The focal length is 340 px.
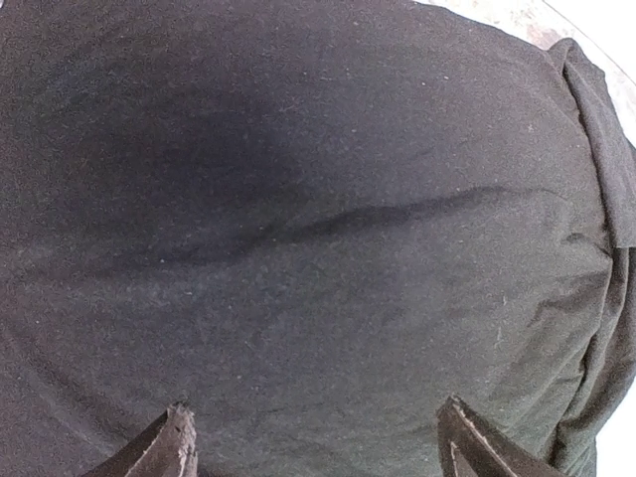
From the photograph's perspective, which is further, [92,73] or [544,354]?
[544,354]

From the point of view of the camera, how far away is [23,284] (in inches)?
5.77

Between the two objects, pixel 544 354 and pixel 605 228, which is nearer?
pixel 544 354

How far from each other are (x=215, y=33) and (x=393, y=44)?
112 millimetres

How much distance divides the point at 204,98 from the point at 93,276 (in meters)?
0.113

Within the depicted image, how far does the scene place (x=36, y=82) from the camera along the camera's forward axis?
0.475ft

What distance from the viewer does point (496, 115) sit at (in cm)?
21.1

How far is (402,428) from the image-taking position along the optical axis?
7.77 inches

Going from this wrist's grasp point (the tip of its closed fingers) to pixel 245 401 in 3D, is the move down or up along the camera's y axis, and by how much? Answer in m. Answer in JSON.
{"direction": "down", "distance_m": 0.037}

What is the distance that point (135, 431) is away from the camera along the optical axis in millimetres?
161

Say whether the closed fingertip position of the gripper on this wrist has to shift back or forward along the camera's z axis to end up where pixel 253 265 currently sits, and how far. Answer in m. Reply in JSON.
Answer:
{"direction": "forward", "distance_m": 0.084}

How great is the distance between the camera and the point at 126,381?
16.1 centimetres

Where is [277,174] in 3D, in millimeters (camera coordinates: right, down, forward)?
(-17, -35, 178)

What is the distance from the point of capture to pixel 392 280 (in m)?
0.193

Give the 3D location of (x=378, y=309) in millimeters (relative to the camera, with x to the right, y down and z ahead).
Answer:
(40, 40, 191)

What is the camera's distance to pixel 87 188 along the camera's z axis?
0.156 metres

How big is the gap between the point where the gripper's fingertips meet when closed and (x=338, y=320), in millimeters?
95

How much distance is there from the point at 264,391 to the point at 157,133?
0.153 meters

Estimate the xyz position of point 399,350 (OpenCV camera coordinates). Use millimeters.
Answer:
(55, 67, 195)

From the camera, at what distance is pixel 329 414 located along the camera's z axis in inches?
7.33

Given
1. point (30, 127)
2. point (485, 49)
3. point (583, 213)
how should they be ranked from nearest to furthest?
point (30, 127), point (485, 49), point (583, 213)

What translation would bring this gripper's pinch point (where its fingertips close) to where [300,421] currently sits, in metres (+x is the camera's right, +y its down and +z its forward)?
(-0.008, 0.053, 0.090)

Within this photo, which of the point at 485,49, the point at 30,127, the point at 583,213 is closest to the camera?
the point at 30,127

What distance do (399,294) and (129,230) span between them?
0.155 metres

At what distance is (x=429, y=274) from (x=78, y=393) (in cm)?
22.4

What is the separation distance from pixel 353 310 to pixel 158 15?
0.211 metres

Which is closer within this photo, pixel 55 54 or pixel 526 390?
pixel 55 54
